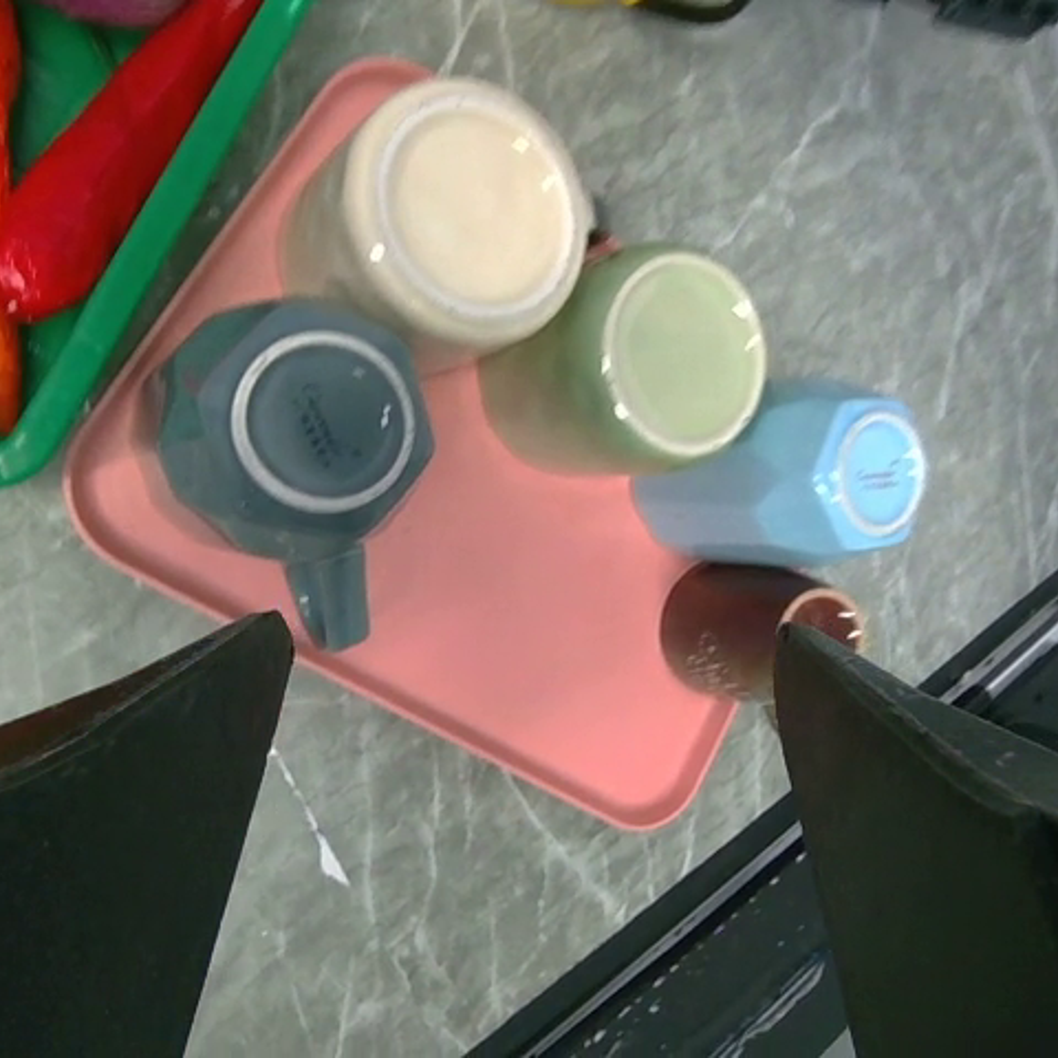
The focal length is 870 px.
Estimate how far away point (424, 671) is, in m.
0.359
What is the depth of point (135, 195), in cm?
26.9
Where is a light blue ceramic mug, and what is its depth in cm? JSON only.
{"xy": [821, 486], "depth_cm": 31.5}
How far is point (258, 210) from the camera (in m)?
0.318
